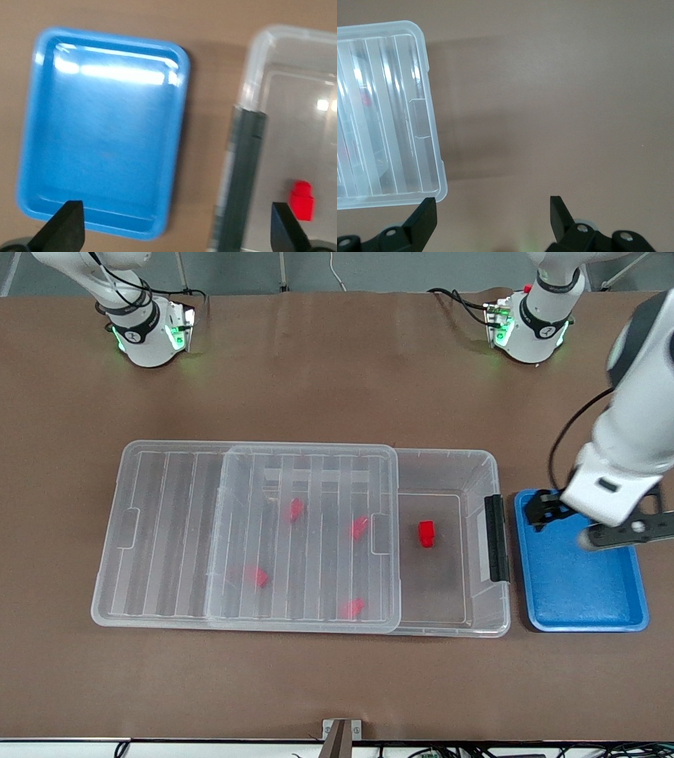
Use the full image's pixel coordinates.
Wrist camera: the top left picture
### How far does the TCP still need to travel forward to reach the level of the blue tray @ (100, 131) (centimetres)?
39.2

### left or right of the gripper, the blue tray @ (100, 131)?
left

